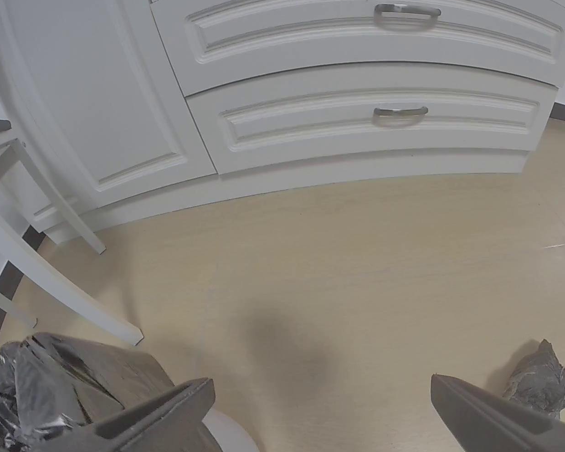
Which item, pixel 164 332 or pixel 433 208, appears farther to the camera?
pixel 433 208

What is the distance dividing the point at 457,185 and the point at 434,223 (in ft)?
0.53

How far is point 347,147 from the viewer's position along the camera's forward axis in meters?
0.48

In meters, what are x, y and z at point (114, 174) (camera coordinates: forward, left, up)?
(0.540, 0.423, 0.140)

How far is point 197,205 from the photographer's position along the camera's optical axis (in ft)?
2.05

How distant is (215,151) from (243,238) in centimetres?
19.6

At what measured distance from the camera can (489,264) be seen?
317 millimetres

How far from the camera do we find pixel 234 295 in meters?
0.41

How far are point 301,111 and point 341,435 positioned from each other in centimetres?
52.3

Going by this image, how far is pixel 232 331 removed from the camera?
1.167 feet

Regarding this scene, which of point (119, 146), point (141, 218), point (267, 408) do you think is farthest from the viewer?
point (141, 218)

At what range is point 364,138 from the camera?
18.22 inches

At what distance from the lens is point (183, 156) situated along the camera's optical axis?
511mm

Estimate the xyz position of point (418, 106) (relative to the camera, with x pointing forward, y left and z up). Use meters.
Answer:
(0.399, -0.254, 0.243)

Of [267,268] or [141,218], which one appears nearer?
[267,268]

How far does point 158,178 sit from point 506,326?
75.5 centimetres

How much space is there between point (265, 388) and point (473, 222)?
1.604 ft

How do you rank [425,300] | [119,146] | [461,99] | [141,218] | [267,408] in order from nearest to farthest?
[267,408], [425,300], [461,99], [119,146], [141,218]

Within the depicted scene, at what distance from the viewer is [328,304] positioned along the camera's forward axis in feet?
1.14

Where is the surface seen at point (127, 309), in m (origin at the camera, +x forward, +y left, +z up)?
(0.440, 0.334, -0.163)

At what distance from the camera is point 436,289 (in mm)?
316

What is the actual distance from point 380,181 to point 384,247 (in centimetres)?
20.2

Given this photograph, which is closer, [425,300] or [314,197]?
[425,300]
